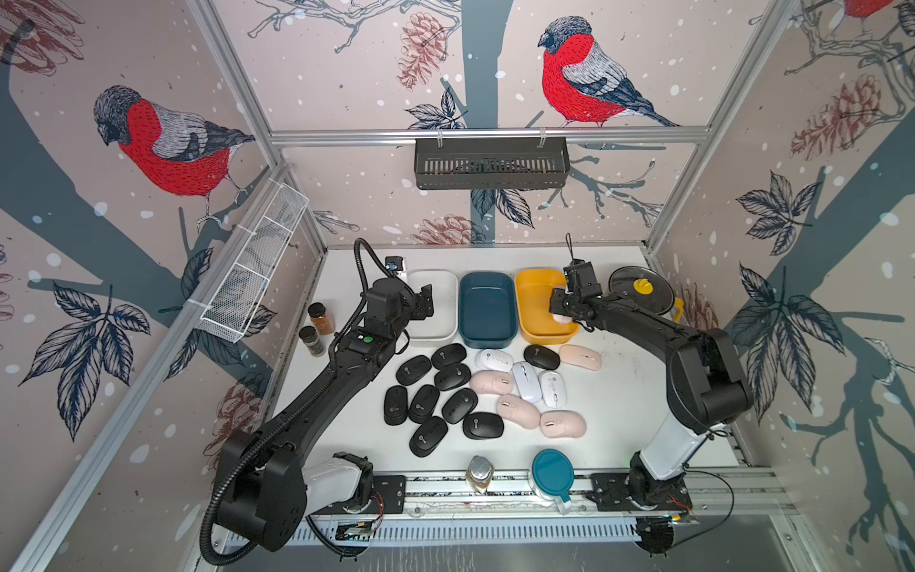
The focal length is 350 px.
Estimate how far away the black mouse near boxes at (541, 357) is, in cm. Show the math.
True size ≈ 10.6 cm
Opposite edges: (523, 349), (559, 365)
Size in pixels = √((559 - 523)² + (365 - 349)²) = 39 px
Depth = focal length · true size / size in pixels = 350 · 10.6 / 39 = 95.1 cm
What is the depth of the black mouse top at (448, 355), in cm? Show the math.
True size ≈ 10.0 cm
Opposite edges: (432, 363), (465, 347)
Size in pixels = √((465 - 432)² + (363 - 347)²) = 37 px
Depth = focal length · true size / size in pixels = 350 · 10.0 / 37 = 94.6 cm
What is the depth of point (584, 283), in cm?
75.5
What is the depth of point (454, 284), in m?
1.053
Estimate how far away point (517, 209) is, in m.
1.183
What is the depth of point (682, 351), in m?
0.491
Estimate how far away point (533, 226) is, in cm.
123.2
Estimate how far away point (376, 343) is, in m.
0.594
